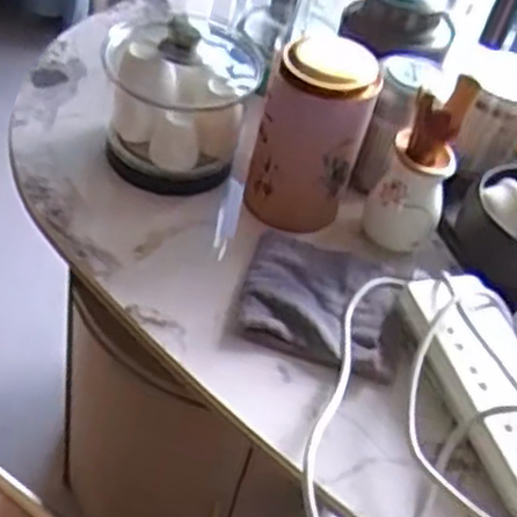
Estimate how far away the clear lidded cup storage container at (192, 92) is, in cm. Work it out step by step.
Edges: (179, 12), (179, 194)
Physical size ≈ 19.2 cm
Size in pixels = 194 - 12 = 182 px
Focal length ≈ 830 px
Depth = focal length · physical size / size in pixels = 830 · 19.2 / 182 = 87.6 cm
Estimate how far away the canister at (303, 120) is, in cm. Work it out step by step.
Edges: (340, 36), (277, 230)
Physical size ≈ 20.5 cm
Size in pixels = √((340 - 277)² + (230 - 36)²) = 204 px
Depth = focal length · physical size / size in pixels = 830 · 20.5 / 204 = 83.4 cm
